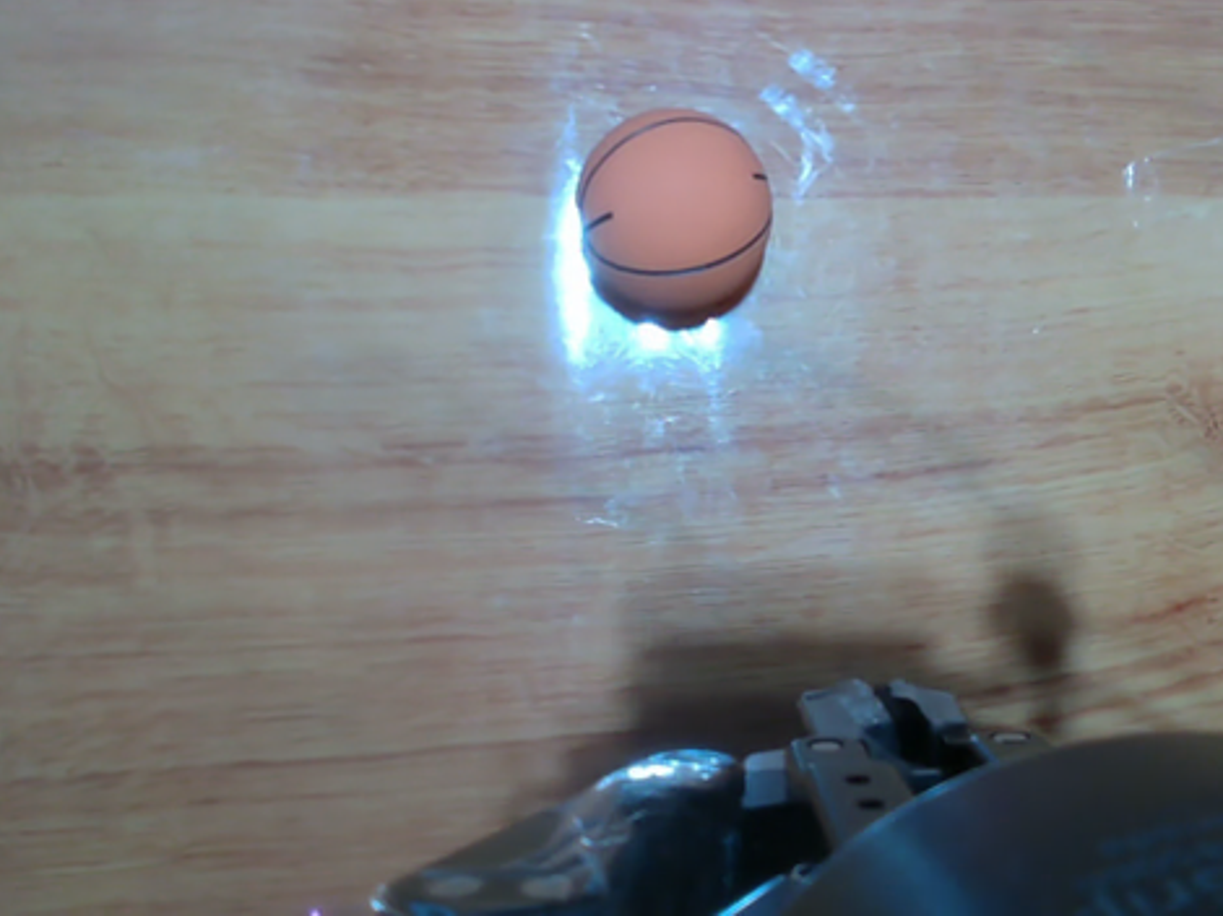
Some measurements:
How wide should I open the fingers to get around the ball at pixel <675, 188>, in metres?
0.056 m.
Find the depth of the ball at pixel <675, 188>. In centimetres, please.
33.4 cm.
